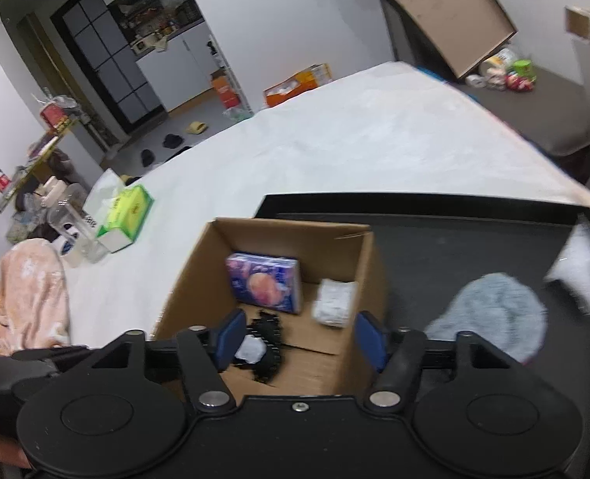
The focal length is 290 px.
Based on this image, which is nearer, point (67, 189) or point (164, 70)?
point (67, 189)

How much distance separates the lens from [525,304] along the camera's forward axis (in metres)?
0.161

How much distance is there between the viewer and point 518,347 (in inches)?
5.81

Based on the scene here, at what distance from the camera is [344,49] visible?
1346 millimetres

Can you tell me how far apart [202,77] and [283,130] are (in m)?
2.297

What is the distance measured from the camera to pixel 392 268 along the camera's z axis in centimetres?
28.9

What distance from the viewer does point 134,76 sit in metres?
2.418

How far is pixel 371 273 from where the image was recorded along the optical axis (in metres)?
0.198

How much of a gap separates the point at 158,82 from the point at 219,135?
221.3cm

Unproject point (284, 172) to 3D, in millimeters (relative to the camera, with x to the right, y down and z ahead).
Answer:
(-18, -110, 472)

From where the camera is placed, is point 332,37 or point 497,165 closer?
point 497,165

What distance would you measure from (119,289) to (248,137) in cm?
41.0

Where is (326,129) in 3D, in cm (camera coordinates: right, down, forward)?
(5.8, -20.5, 51.3)

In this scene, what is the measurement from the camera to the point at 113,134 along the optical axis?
270.9cm

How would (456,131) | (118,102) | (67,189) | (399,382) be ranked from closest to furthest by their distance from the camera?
1. (399,382)
2. (456,131)
3. (67,189)
4. (118,102)

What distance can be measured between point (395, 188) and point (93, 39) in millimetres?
3464

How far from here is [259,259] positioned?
0.280 metres

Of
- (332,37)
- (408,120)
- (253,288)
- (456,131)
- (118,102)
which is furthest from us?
(118,102)

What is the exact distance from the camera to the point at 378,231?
323 millimetres

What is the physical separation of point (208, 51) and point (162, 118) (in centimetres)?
90.2

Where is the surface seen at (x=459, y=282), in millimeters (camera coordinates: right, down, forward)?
(161, 42, 250)

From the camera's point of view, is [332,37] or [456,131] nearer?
[456,131]

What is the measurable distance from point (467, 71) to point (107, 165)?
10.136 feet
